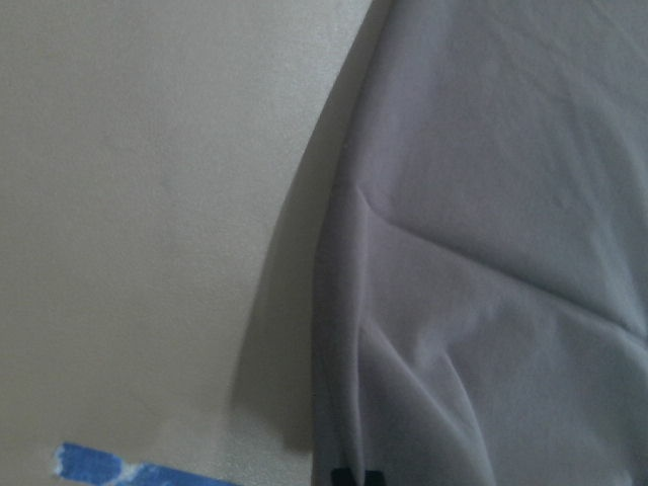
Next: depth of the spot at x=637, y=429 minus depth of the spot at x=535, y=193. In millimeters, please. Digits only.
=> 35
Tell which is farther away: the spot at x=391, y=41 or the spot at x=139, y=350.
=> spot at x=391, y=41
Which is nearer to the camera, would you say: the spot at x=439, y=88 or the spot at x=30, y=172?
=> spot at x=30, y=172
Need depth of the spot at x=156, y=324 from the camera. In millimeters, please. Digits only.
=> 154
